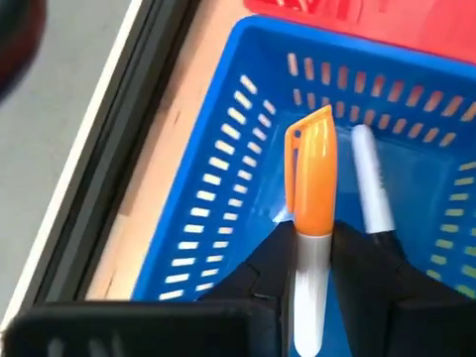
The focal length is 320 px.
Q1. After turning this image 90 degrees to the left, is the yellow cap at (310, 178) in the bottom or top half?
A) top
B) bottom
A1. A

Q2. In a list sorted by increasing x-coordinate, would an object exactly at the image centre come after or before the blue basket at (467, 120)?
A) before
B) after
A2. A

